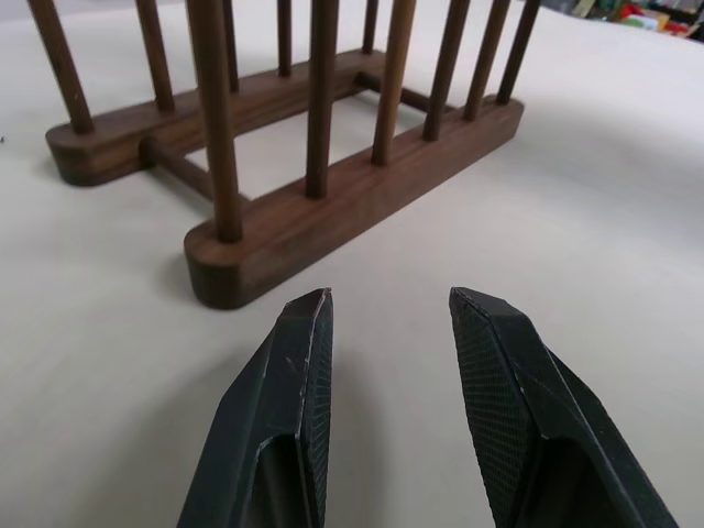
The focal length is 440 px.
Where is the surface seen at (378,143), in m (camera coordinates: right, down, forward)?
(0.011, -0.048, 0.172)

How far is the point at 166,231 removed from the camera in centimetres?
15.9

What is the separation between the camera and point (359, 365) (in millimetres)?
121

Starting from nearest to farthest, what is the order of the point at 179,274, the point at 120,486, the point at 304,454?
the point at 304,454 < the point at 120,486 < the point at 179,274

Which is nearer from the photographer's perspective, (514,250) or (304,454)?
(304,454)

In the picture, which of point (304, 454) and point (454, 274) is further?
point (454, 274)

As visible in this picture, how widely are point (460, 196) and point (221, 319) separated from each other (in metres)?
0.120

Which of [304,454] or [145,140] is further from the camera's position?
[145,140]

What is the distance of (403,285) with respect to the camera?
0.149m

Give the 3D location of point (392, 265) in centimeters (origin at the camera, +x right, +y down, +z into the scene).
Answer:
(1.4, 0.0, 15.7)

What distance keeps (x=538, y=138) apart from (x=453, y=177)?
0.246ft

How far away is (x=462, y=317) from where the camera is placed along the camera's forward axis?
0.105 meters

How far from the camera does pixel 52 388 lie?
0.106 meters

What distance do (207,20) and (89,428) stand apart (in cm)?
9.6

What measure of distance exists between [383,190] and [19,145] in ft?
0.537

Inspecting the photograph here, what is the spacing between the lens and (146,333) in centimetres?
12.3

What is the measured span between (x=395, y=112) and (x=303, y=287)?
75mm

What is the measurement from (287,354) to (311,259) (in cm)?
7.9

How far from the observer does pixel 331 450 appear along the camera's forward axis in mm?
102

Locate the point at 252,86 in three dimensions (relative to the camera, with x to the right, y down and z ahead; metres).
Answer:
(-0.053, -0.095, 0.228)

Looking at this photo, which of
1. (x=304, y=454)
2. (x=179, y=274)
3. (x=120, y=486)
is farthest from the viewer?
(x=179, y=274)

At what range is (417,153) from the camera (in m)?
0.190

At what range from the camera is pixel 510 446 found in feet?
0.223
